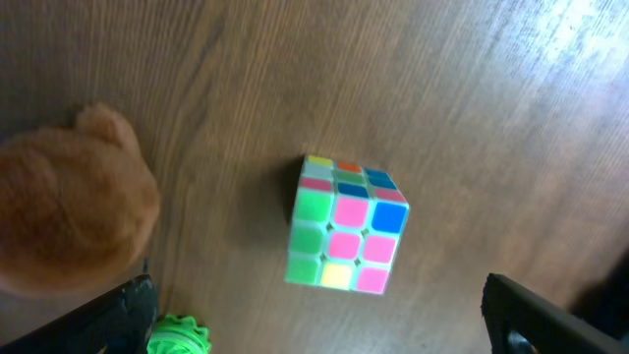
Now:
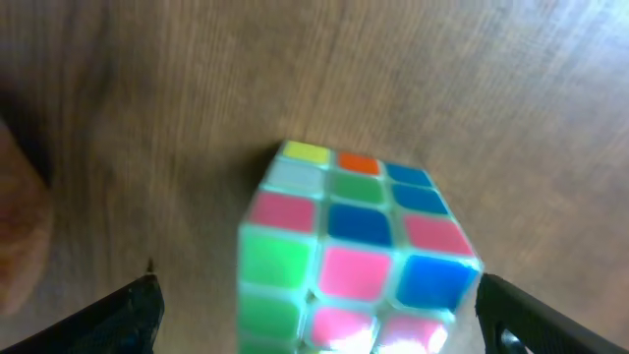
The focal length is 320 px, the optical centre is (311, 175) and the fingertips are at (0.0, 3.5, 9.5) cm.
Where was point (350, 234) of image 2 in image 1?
[349, 192]
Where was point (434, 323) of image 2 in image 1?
[389, 240]
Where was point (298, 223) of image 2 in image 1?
[324, 188]
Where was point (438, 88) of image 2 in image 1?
[392, 126]
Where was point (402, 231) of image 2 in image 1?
[373, 193]
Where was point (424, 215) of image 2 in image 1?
[384, 189]
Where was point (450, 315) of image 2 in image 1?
[397, 235]
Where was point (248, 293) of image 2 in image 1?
[297, 225]
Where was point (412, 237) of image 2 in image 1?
[378, 195]
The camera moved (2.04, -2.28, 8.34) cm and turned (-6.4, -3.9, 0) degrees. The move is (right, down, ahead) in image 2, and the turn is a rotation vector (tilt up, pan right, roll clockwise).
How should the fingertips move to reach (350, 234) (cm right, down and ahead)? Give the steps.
In image 1: (349, 192)
Lens distortion: small
With the camera's turn undone = (349, 192) rotated by (6.4, 3.9, 0) degrees = (371, 156)
Disparity in y = 156 - 234 = -78 px
Pixels from centre = 156 - 175 = -19 px
Depth = (focal length · move down - pixels from centre · move ahead) / disparity = (320 · (-2.28) - (-19) · 8.34) / (-78) = (-729.6 - (-158.46)) / (-78) = -571.14 / (-78) = 7.3 cm
Right of the camera = (x - centre x) · depth / focal length = (350 - 311) · 7.3 / 320 = 0.9 cm
Down from the camera = (y - centre y) · depth / focal length = (234 - 175) · 7.3 / 320 = 1.3 cm
From the fingertips = (right, down, depth) - fingertips = (0.9, 1.3, 7.3) - (0.0, 3.5, 9.5) = (0.9, -2.2, -2.2) cm
If I closed now, would that point be between the fingertips? no
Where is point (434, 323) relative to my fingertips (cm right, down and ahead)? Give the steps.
In image 1: (389, 240)
Lens distortion: small
With the camera's turn undone = (389, 240) rotated by (6.4, 3.9, 0) degrees = (411, 204)
Disparity in y = 204 - 323 = -119 px
Pixels from centre = 204 - 175 = 29 px
Depth = (focal length · move down - pixels from centre · move ahead) / disparity = (320 · (-2.28) - 29 · 8.34) / (-119) = (-729.6 - 241.86) / (-119) = -971.46 / (-119) = 8.2 cm
Right of the camera = (x - centre x) · depth / focal length = (434 - 311) · 8.2 / 320 = 3.2 cm
Down from the camera = (y - centre y) · depth / focal length = (323 - 175) · 8.2 / 320 = 3.8 cm
From the fingertips = (right, down, depth) - fingertips = (3.2, 3.8, 8.2) - (0.0, 3.5, 9.5) = (3.2, 0.3, -1.3) cm
If I closed now, would that point be between the fingertips? maybe
